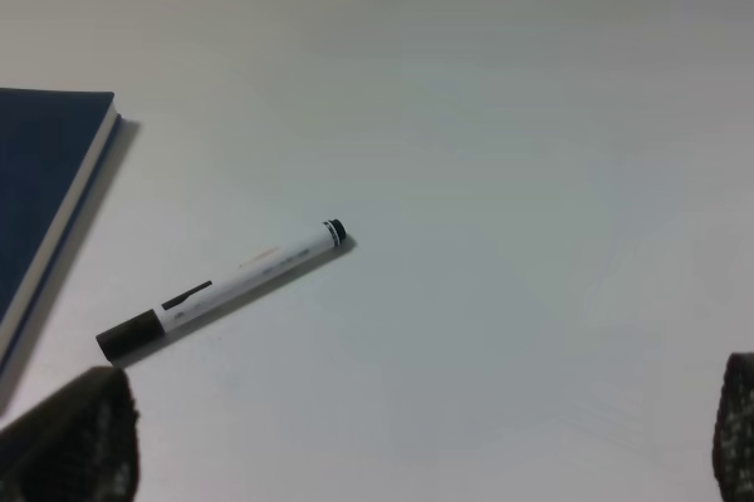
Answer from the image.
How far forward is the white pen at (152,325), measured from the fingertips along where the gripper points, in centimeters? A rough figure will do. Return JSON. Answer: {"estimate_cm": 25}
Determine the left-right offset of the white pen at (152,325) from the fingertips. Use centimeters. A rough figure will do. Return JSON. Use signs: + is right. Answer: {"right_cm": -13}
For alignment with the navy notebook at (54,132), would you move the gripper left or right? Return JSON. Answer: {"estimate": "left"}
